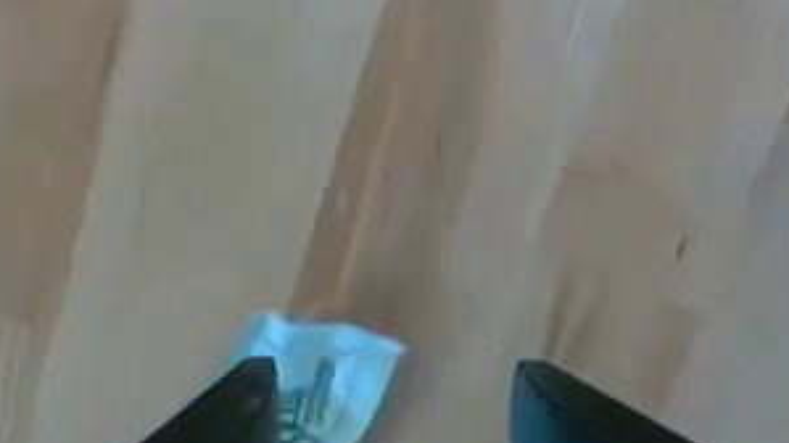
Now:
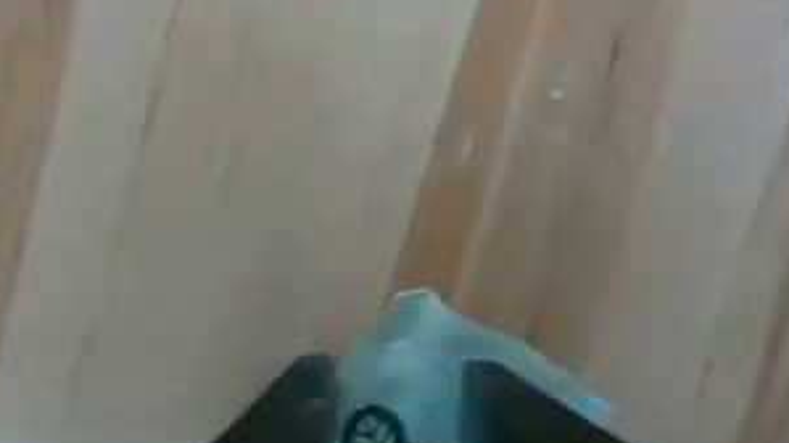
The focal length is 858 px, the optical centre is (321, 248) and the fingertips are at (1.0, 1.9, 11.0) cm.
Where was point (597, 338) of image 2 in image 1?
[428, 315]
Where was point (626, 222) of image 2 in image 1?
[451, 247]
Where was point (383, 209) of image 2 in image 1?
[290, 241]
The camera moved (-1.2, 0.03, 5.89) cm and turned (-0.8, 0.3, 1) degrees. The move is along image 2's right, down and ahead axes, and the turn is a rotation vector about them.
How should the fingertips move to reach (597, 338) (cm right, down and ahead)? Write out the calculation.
In image 1: (428, 315)
Lens distortion: small
Without the rotation = (428, 315) rotated by (0.8, -0.3, -1) degrees = (424, 301)
Disparity in x = 424 - 597 = -173 px
Pixels from centre = 424 - 321 = 103 px
Depth = (focal length × move right - pixels from centre × move ahead) / disparity = (858 × (-1.2) - 103 × 5.89) / (-173) = (-1029.6 - 606.67) / (-173) = -1636.27 / (-173) = 9.5 cm
Right of the camera = (x - centre x) × depth / focal length = (597 - 321) × 9.5 / 858 = 3.1 cm
Down from the camera = (y - centre y) × depth / focal length = (338 - 248) × 9.5 / 858 = 1.0 cm
From the fingertips = (right, down, depth) - fingertips = (3.1, 1.0, 9.5) - (1.0, 1.9, 11.0) = (2.1, -0.9, -1.5) cm
Between the fingers? maybe
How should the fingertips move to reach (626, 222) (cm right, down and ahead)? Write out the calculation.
In image 1: (451, 247)
Lens distortion: small
Without the rotation = (451, 247) rotated by (0.8, -0.3, -1) degrees = (446, 233)
Disparity in x = 446 - 626 = -180 px
Pixels from centre = 446 - 321 = 125 px
Depth = (focal length × move right - pixels from centre × move ahead) / disparity = (858 × (-1.2) - 125 × 5.89) / (-180) = (-1029.6 - 736.25) / (-180) = -1765.85 / (-180) = 9.8 cm
Right of the camera = (x - centre x) × depth / focal length = (626 - 321) × 9.8 / 858 = 3.5 cm
Down from the camera = (y - centre y) × depth / focal length = (222 - 248) × 9.8 / 858 = -0.3 cm
From the fingertips = (right, down, depth) - fingertips = (3.5, -0.3, 9.8) - (1.0, 1.9, 11.0) = (2.5, -2.2, -1.2) cm
Between the fingers? no
